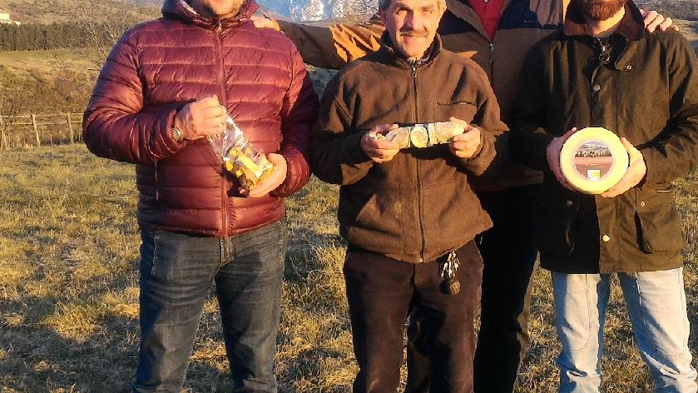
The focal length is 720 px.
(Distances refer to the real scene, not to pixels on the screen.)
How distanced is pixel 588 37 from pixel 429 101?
79 cm

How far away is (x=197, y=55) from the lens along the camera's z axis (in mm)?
3163

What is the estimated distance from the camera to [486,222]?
3.35 meters

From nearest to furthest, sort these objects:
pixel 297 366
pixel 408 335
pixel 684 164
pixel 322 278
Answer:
pixel 684 164
pixel 408 335
pixel 297 366
pixel 322 278

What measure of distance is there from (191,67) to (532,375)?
3072 millimetres

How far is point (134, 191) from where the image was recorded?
506 inches

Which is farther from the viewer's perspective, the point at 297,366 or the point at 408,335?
the point at 297,366

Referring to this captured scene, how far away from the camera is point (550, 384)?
468cm

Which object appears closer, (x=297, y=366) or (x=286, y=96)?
(x=286, y=96)

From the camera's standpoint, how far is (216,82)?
10.4 ft

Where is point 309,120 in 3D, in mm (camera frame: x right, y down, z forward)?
(-184, -370, 3463)

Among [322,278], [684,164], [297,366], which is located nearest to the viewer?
[684,164]

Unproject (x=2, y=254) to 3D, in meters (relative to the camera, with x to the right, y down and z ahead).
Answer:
(-4.00, 0.65, 8.74)

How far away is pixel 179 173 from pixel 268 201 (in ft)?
1.42

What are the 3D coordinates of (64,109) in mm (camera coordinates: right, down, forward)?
(-16885, -5276, 44053)

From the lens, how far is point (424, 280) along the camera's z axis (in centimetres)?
325

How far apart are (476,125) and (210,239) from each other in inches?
50.7

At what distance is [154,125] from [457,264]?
4.71ft

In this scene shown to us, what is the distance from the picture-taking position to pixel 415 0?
3.01 metres

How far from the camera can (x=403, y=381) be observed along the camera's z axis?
4922 mm

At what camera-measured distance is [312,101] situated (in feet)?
11.5

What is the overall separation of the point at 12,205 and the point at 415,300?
10.3 m

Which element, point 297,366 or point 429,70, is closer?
point 429,70
